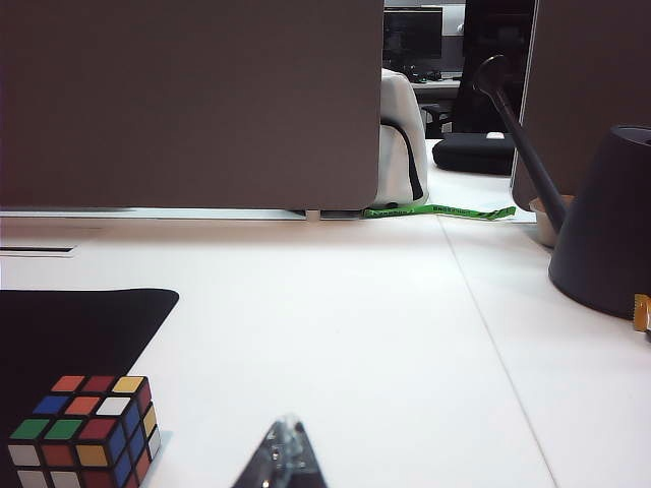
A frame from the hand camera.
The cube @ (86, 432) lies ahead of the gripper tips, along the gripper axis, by 9.9 cm.
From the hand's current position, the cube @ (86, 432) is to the left.
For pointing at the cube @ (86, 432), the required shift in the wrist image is down.
